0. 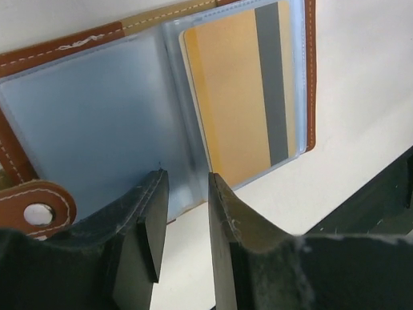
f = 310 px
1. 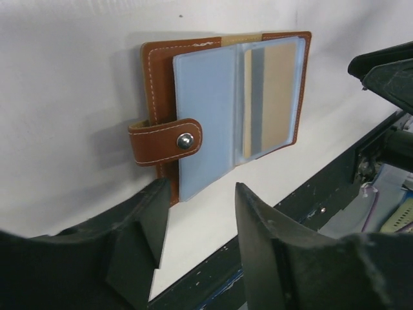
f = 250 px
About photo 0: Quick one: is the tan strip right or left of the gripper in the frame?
Right

